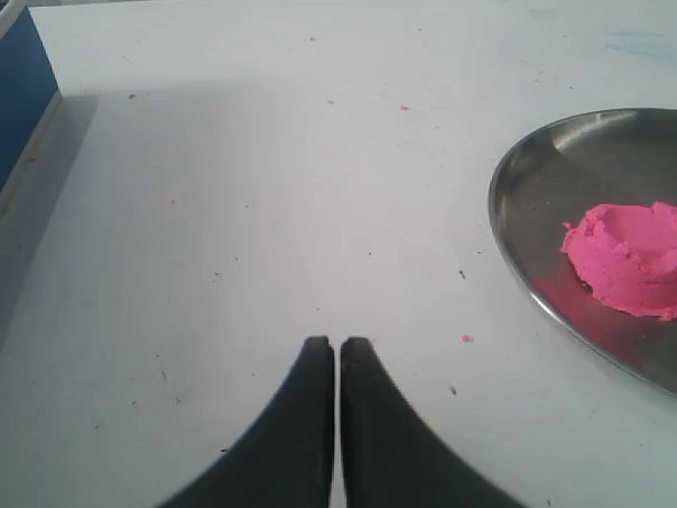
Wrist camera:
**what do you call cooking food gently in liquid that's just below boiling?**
simmering

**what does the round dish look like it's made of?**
metal, maybe steel

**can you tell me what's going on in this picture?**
a dark gripper is over a speckled white table, with a bright pink lump in a round metal dish on the right and part of something blue on the left.

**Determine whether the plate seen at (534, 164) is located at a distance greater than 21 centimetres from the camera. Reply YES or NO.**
YES

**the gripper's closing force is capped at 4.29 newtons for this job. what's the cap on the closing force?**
the closing force is capped at 4.29 newtons.

